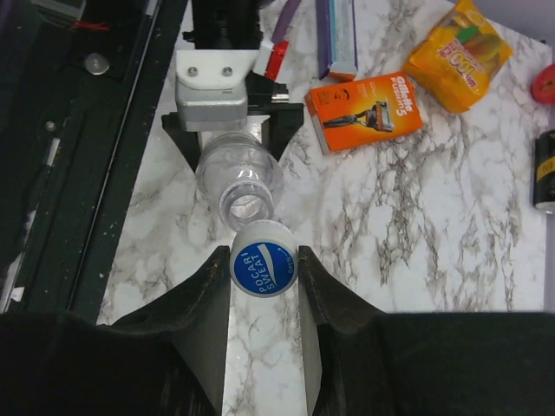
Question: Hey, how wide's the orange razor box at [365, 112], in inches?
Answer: 3.9

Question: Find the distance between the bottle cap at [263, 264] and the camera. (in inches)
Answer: 5.2

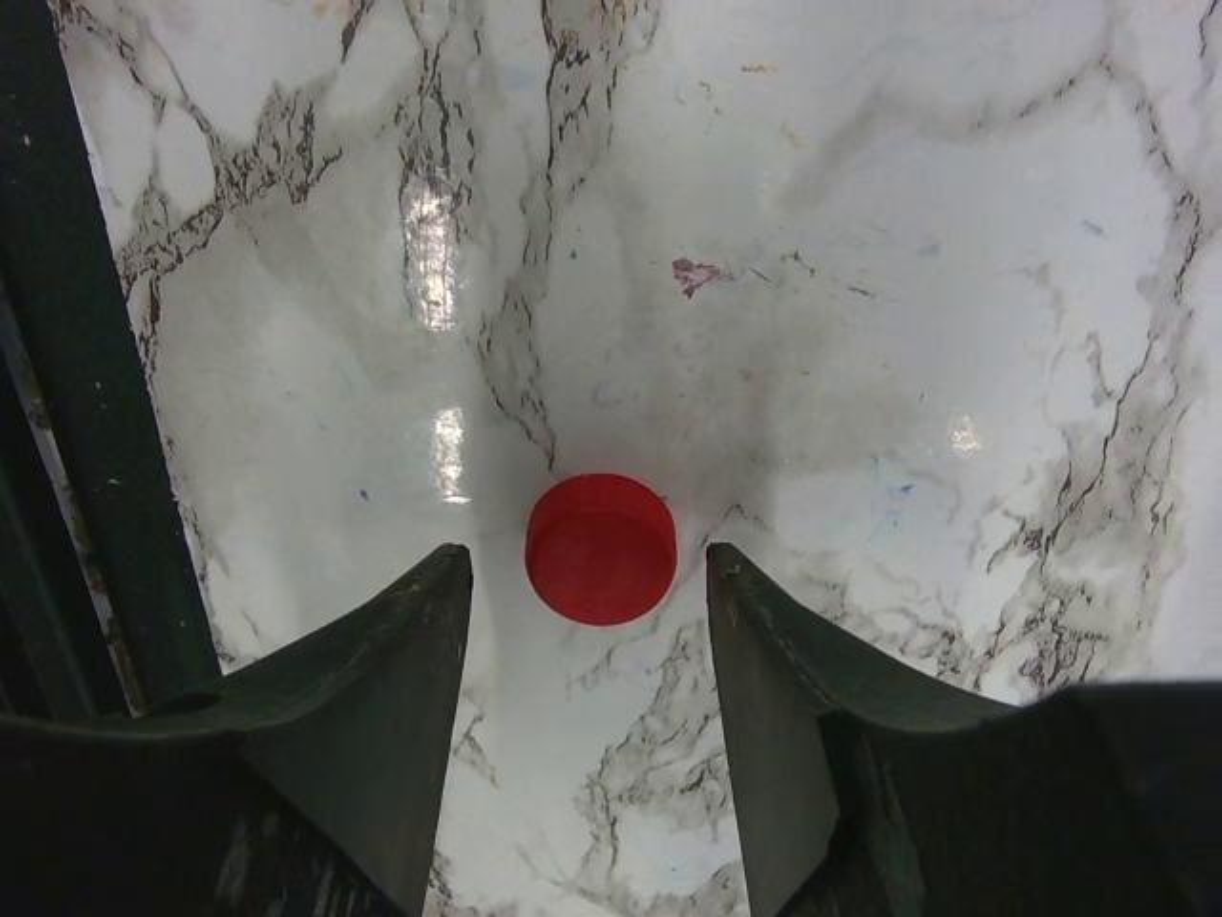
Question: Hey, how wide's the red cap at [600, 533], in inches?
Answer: 1.2

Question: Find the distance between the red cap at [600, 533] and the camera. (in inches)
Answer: 5.8

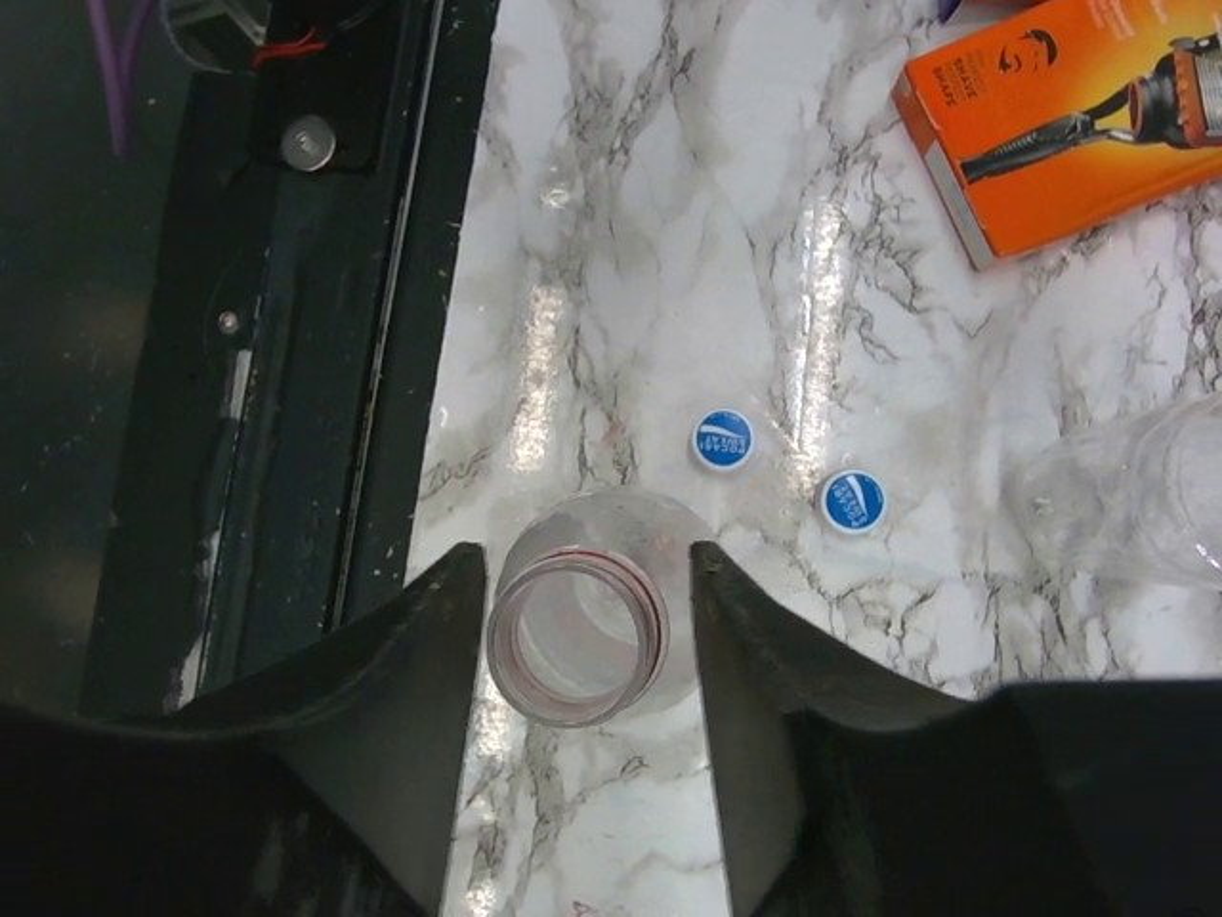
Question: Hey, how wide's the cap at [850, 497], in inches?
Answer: 1.1

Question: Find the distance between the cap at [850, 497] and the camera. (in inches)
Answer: 12.9

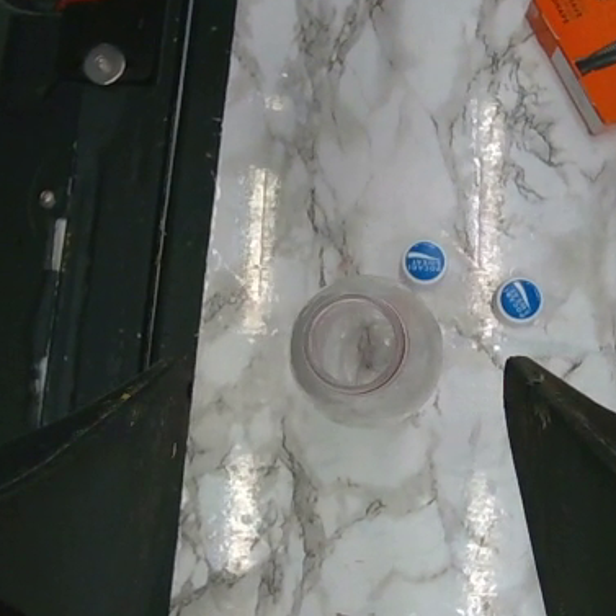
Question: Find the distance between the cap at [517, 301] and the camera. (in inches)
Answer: 15.6

